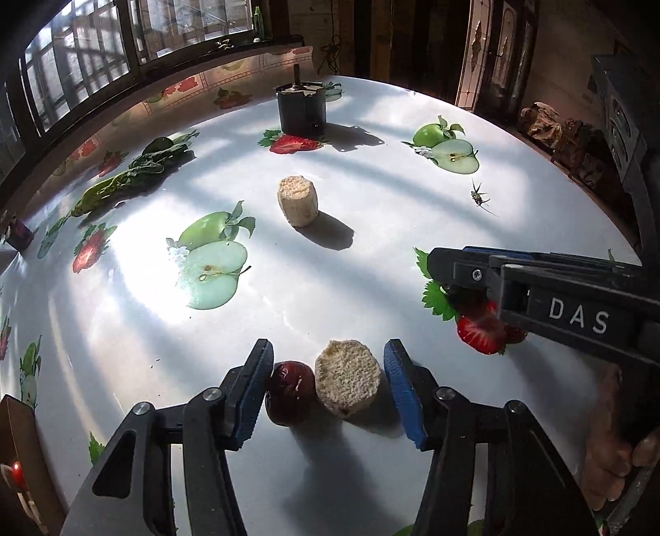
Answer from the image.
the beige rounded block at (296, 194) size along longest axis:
1.5 inches
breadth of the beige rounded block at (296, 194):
1.0 inches
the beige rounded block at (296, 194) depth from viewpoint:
6.2 inches
